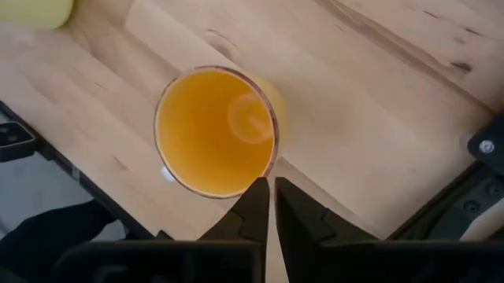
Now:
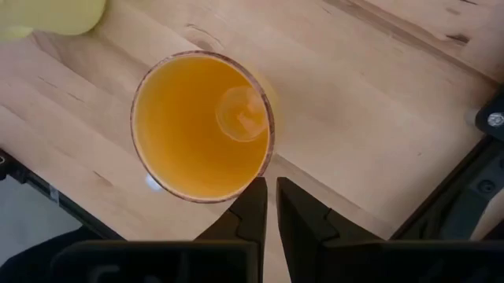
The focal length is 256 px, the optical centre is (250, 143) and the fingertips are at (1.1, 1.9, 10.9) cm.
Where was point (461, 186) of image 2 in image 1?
[447, 205]
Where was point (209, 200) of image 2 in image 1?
[216, 195]
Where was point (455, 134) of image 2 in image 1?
[449, 156]
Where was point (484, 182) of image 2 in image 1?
[469, 203]
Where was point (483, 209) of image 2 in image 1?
[466, 227]
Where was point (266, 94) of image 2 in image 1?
[274, 109]
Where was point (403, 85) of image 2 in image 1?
[405, 104]
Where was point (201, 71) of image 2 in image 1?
[218, 83]
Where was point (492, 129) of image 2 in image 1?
[482, 155]
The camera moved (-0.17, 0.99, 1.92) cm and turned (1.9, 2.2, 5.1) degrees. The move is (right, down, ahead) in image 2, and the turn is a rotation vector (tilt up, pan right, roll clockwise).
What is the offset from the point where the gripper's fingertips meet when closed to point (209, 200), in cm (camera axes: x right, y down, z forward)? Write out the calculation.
Match in image 1: (216, 195)
Lens distortion: small
Corrected for the turn = (216, 195) rotated by (-1.9, -2.2, -5.1) degrees = (211, 208)
Disparity in y = 208 - 200 = 8 px, too small to triangulate
Depth ~ 14.3 cm
Right of the camera = (x - centre x) * depth / focal length = (209 - 250) * 14.3 / 256 = -2.3 cm
Down from the camera = (y - centre y) * depth / focal length = (200 - 143) * 14.3 / 256 = 3.2 cm
From the fingertips = (right, down, depth) - fingertips = (-2.3, 3.2, 14.3) - (1.1, 1.9, 10.9) = (-3.4, 1.3, 3.4) cm
Between the fingers? no
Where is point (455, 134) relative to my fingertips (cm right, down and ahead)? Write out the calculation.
Match in image 1: (449, 156)
Lens distortion: small
Corrected for the turn = (449, 156) rotated by (-1.9, -2.2, -5.1) degrees = (435, 147)
Disparity in x = 435 - 455 = -20 px
Pixels from centre = 435 - 250 = 185 px
Depth = (focal length * move right - pixels from centre * move ahead) / disparity = (256 * (-0.17) - 185 * 1.92) / (-20) = (-43.52 - 355.2) / (-20) = -398.72 / (-20) = 19.9 cm
Right of the camera ~ 16.2 cm
Down from the camera ~ -0.7 cm
From the fingertips = (right, down, depth) - fingertips = (16.2, -0.7, 19.9) - (1.1, 1.9, 10.9) = (15.1, -2.6, 9.0) cm
Between the fingers? no
